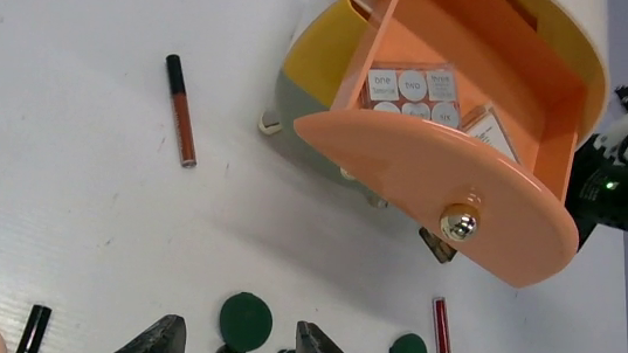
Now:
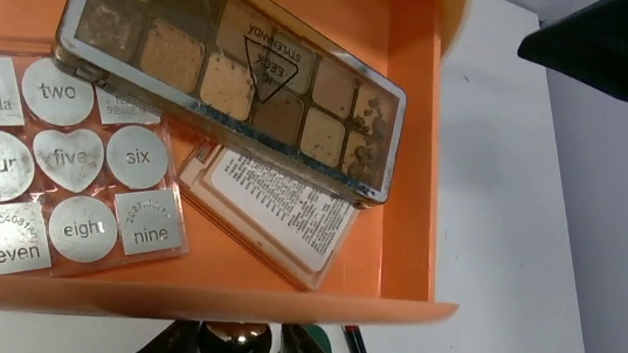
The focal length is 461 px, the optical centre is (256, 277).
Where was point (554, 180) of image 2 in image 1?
[621, 319]
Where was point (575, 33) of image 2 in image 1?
out of view
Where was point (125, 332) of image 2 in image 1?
[301, 284]
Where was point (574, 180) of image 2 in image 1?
out of view
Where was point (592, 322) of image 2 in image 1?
out of view
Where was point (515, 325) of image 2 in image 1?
out of view
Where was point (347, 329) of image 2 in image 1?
out of view
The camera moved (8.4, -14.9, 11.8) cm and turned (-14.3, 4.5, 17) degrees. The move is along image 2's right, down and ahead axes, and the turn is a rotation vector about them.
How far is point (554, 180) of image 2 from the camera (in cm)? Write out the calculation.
Same point in image 1: (621, 319)
Lens distortion: small
Without the rotation = (621, 319) rotated by (14.3, -4.5, -17) degrees = (557, 104)
Shift in y = 104 - 180 = -76 px
Pixels from centre = 104 - 277 = -173 px
Depth = (focal length * move down - pixels from centre * move ahead) / shift = (461 * (-14.9) - (-173) * 11.8) / (-76) = (-6868.9 - (-2041.4)) / (-76) = -4827.5 / (-76) = 63.5 cm
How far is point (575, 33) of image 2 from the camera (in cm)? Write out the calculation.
Same point in image 1: out of view, so can't triangulate
Depth by eye ≈ 28.7 cm
